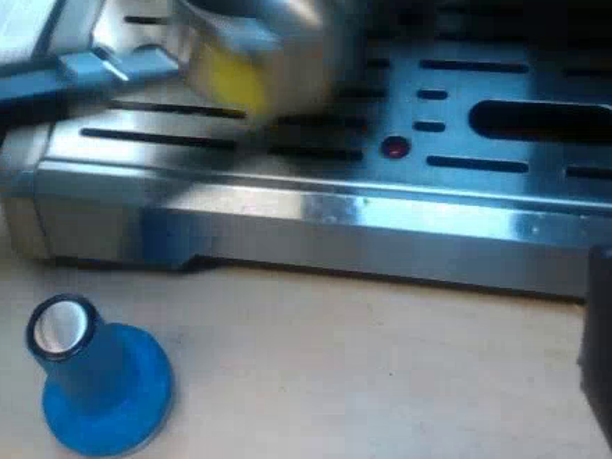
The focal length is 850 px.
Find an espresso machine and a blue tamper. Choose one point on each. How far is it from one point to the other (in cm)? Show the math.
Espresso machine: at (501, 139), depth: about 32.2 cm
Blue tamper: at (109, 383), depth: about 30.0 cm
Offset across the image: about 16.8 cm
Depth offset = 32.2 - 30.0 = 2.2 cm
Straight-line distance = sqrt(offset across the image^2 + depth offset^2) = sqrt(16.8^2 + 2.2^2) = 16.9 cm
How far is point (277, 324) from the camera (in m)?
0.348
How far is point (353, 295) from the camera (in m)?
0.352
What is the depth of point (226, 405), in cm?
33.1
